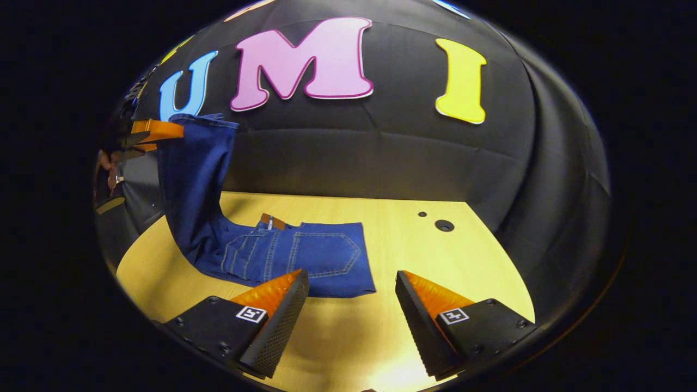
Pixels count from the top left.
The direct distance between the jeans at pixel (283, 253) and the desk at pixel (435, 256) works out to 30 cm.
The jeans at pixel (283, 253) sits 29 cm from the camera.
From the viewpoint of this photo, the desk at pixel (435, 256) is 32 cm away.
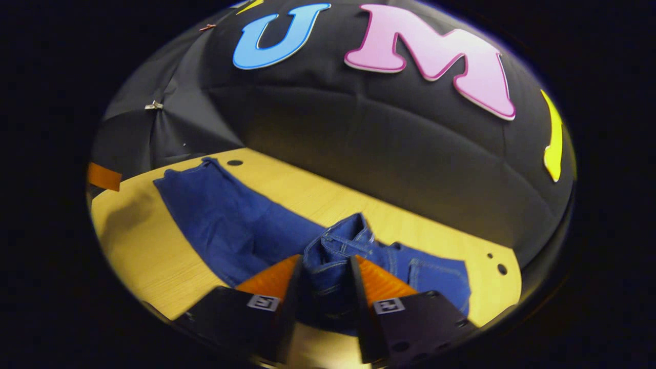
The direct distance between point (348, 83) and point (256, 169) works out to 33 cm.
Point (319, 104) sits 32 cm from the camera.
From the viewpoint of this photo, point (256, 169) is 41 cm away.
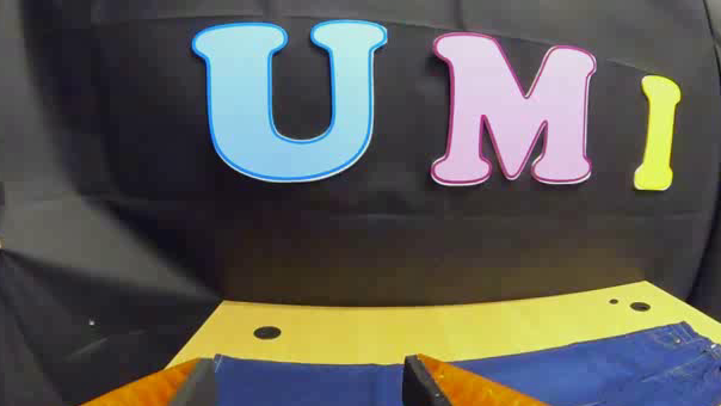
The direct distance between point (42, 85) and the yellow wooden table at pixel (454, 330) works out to 102 cm.
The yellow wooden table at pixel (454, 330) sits 75 cm from the camera.
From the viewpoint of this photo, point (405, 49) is 66 cm away.
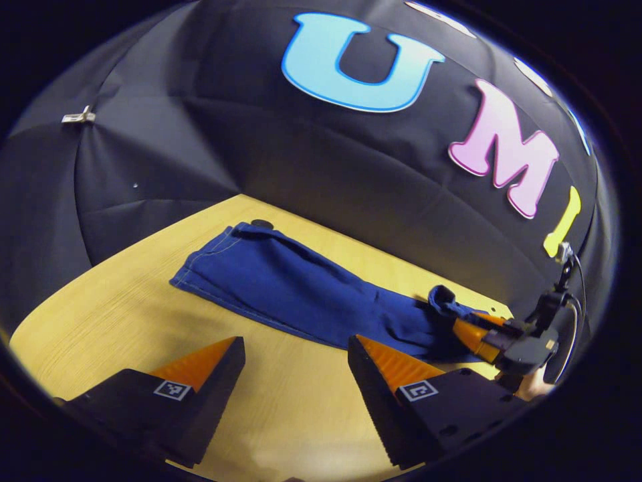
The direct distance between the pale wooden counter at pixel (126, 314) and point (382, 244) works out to 59 cm.
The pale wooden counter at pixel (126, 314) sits 17 cm from the camera.
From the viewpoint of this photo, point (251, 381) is 18 cm away.
